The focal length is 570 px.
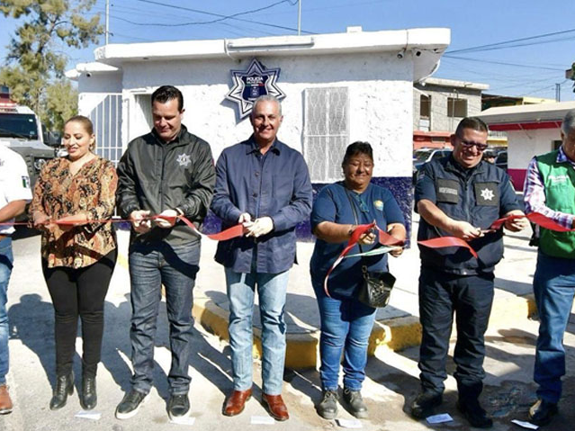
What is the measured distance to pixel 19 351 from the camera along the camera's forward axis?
4671 millimetres

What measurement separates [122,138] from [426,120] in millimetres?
30295

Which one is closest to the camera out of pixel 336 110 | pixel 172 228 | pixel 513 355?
pixel 172 228

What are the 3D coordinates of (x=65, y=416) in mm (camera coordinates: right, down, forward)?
(-1415, 1278, 3586)

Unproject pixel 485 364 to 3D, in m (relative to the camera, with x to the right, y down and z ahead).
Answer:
(1.61, 1.21, 4.69)

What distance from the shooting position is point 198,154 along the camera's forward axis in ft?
12.0

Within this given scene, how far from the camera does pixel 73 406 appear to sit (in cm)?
372

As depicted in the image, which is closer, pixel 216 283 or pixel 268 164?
pixel 268 164

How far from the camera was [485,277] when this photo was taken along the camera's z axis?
3677 mm

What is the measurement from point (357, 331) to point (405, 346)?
1.51m

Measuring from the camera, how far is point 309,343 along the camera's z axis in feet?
15.0

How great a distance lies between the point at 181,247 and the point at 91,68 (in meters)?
7.75

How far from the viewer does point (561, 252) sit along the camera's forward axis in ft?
11.8

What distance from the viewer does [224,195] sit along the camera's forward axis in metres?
3.72

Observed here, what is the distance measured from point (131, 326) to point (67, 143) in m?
1.26

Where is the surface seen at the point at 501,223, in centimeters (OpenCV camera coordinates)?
(133, 5, 360)

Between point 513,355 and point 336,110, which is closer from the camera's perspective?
point 513,355

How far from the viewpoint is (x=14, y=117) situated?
1029 cm

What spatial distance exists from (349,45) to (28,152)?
5329 millimetres

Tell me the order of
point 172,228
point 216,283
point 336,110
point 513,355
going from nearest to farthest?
point 172,228 → point 513,355 → point 216,283 → point 336,110

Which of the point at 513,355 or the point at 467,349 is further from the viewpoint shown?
the point at 513,355

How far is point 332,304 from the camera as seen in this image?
3693mm

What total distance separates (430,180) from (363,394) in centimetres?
158
